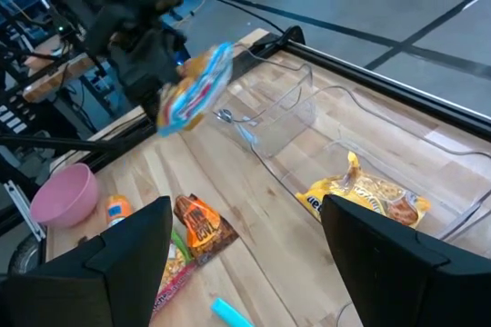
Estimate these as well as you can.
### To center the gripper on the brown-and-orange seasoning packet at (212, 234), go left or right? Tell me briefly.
left

